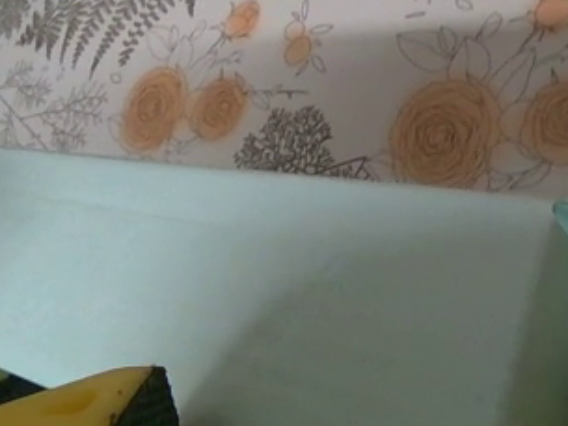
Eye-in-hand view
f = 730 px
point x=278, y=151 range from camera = 27 cm
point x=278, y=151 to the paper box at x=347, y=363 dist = 19 cm
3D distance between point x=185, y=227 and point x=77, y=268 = 2 cm
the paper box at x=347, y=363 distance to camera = 9 cm
